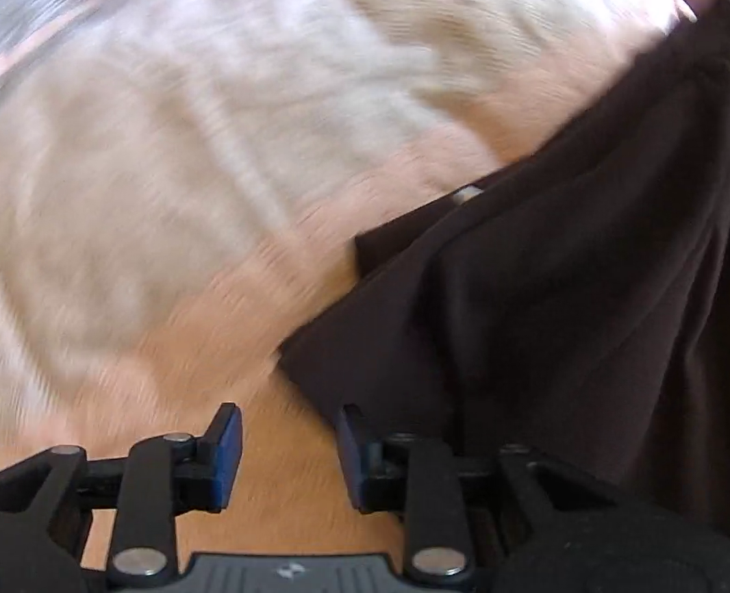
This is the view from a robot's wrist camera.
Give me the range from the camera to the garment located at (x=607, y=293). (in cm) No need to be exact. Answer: The depth is 19 centimetres.
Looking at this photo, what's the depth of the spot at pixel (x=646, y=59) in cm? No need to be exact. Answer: Depth: 23 centimetres.
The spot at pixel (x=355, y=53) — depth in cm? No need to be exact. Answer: 27 centimetres or so.
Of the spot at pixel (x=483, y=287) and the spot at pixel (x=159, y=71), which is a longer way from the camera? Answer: That's the spot at pixel (x=159, y=71).
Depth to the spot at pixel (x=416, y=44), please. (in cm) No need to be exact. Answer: I'd estimate 27 centimetres.
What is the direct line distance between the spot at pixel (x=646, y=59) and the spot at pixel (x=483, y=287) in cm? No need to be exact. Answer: My estimate is 17 centimetres.
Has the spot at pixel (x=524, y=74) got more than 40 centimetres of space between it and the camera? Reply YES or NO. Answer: NO
